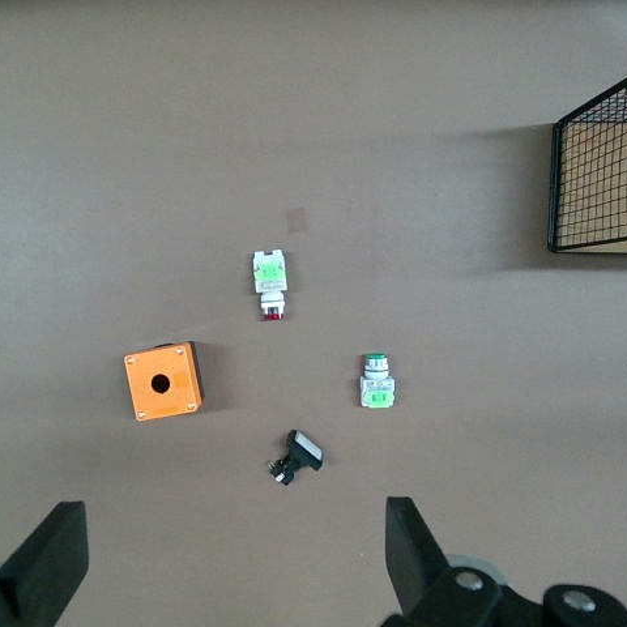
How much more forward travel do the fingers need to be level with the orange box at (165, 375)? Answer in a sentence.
For the fingertips to be even with the orange box at (165, 375), the arm must advance 16.3 inches.
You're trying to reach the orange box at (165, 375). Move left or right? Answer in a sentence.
Aligning the TCP with the orange box at (165, 375) requires a shift to the left.
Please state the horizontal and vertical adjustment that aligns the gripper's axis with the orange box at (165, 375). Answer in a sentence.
The in-plane displacement from the gripper axis to the orange box at (165, 375) amounts to 4.4 inches left and 1.5 inches down.
